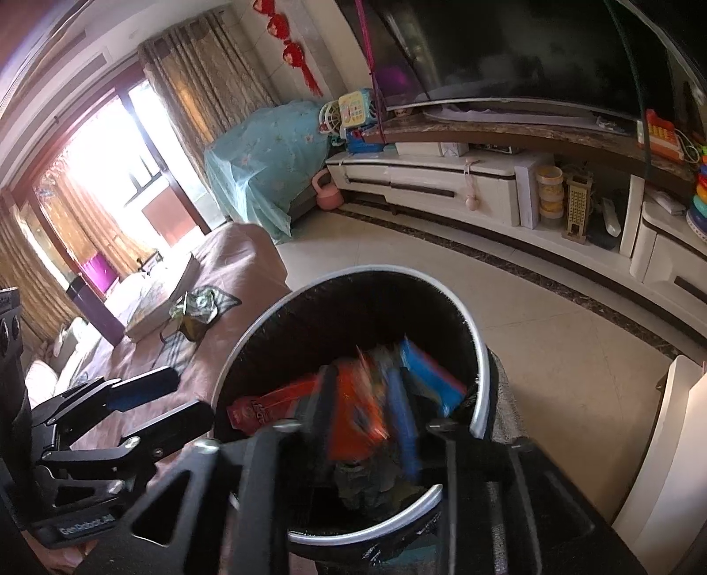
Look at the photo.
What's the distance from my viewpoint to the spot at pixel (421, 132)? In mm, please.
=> 814 millimetres
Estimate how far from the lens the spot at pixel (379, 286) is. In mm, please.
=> 219 millimetres
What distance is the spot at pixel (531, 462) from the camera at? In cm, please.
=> 6 centimetres
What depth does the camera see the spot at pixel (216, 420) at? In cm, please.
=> 17 centimetres
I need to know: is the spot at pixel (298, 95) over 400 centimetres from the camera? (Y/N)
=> N
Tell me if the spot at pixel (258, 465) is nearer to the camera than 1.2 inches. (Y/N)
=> N
